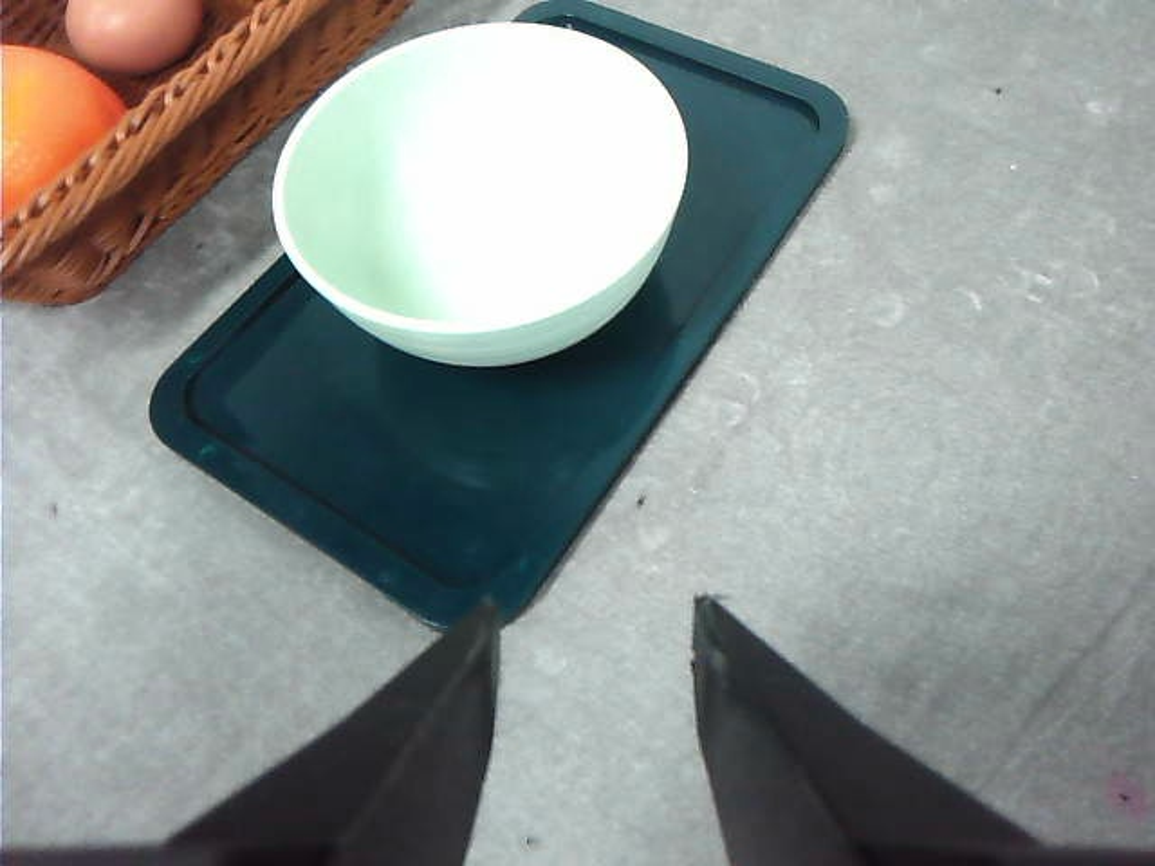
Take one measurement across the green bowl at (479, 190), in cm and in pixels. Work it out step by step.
Physical size: about 12.6 cm
Edges: (303, 116), (657, 257)
Size in the image = sqrt((657 - 303)^2 + (257 - 116)^2) = 381 px
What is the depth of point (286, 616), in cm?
26.4
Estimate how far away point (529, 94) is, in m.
0.301
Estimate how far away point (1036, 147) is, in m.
0.330
